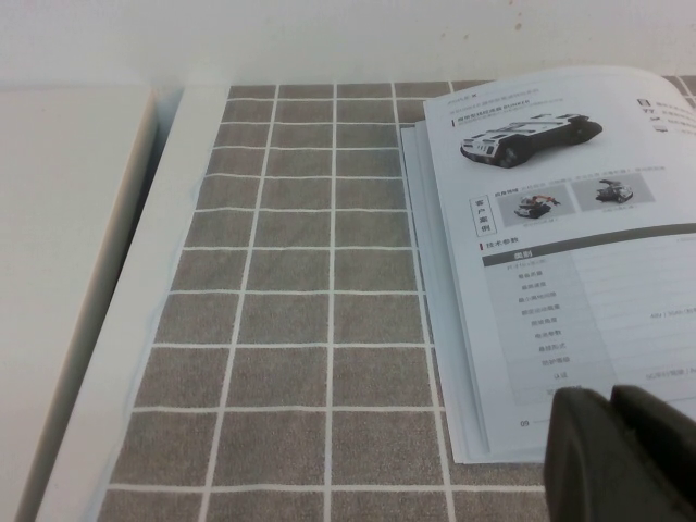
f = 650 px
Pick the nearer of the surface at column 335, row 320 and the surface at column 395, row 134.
The surface at column 335, row 320.
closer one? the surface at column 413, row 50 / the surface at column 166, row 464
The surface at column 166, row 464.
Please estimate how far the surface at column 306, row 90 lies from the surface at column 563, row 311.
Roughly 32.1 centimetres.
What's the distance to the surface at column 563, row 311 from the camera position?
Roughly 32.1 centimetres.
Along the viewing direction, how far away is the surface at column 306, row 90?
Roughly 55.4 centimetres.
